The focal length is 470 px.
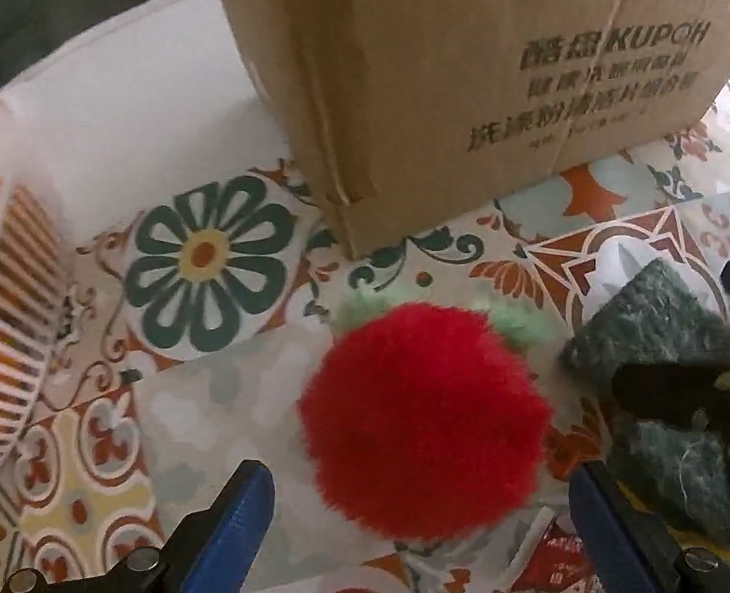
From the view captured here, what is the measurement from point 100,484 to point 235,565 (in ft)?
0.43

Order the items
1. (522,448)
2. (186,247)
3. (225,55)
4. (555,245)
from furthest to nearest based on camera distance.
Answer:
(225,55)
(186,247)
(555,245)
(522,448)

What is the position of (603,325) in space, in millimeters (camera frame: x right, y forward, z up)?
(86, 152, -9)

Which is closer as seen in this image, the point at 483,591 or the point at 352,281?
the point at 483,591

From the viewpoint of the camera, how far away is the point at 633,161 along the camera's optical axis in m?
0.21

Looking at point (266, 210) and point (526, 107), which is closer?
point (526, 107)

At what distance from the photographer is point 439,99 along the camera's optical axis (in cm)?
12.9

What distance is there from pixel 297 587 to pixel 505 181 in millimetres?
187

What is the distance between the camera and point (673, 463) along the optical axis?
0.12 meters

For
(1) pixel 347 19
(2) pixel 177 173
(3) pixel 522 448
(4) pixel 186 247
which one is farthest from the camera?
(2) pixel 177 173

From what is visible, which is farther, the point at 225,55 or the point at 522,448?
the point at 225,55

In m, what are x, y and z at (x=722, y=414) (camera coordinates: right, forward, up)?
(0.076, 0.075, -0.024)

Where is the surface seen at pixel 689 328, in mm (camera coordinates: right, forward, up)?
(125, 148, -10)

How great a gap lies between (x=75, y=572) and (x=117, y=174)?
218 millimetres

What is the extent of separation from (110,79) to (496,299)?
0.33 metres

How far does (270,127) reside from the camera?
0.802 feet

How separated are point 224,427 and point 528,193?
6.74 inches

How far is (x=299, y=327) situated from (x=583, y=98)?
0.485 ft

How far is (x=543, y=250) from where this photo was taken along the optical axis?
0.638 ft

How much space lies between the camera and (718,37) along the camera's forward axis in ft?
0.45

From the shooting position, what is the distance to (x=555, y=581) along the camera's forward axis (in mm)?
125

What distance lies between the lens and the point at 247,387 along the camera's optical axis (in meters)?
0.18

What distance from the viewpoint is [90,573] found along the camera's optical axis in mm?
157
